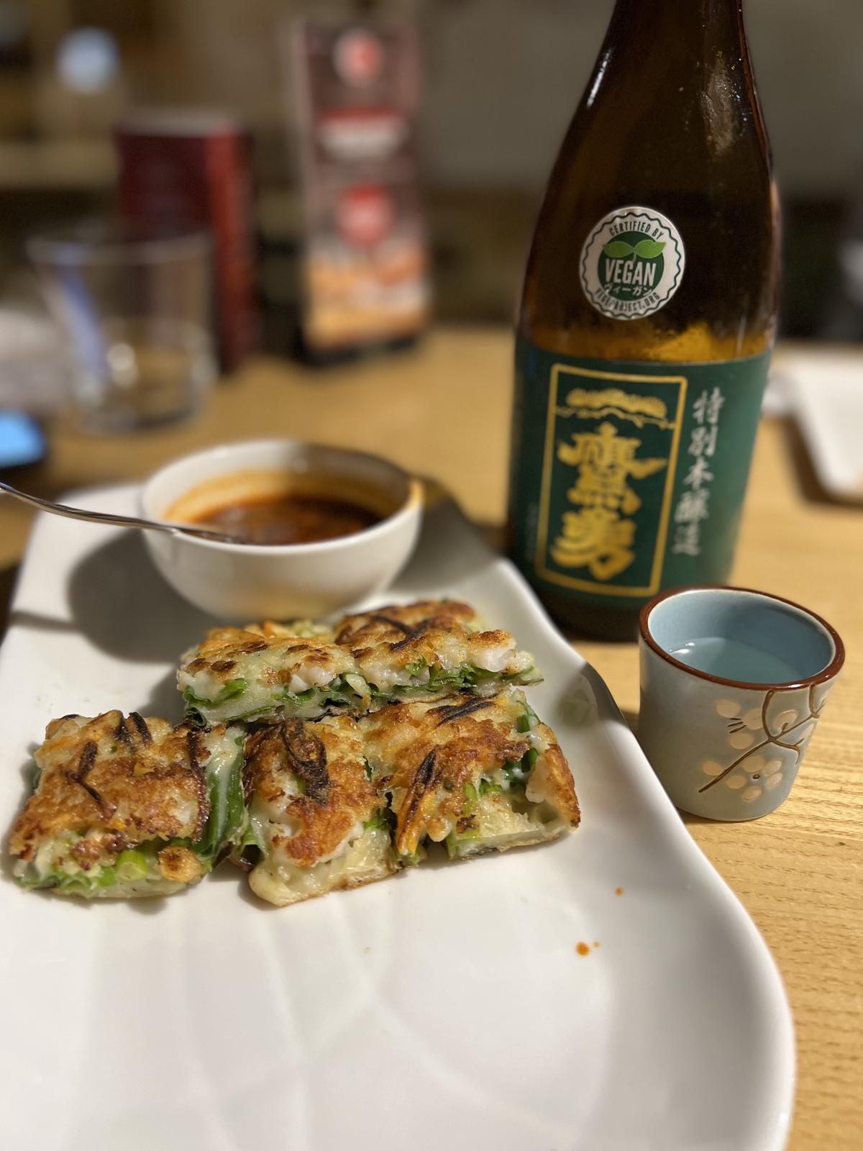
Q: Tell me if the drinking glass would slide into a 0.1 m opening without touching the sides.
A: yep
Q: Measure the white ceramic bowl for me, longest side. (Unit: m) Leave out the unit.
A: 0.08
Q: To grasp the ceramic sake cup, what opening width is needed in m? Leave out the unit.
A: 0.05
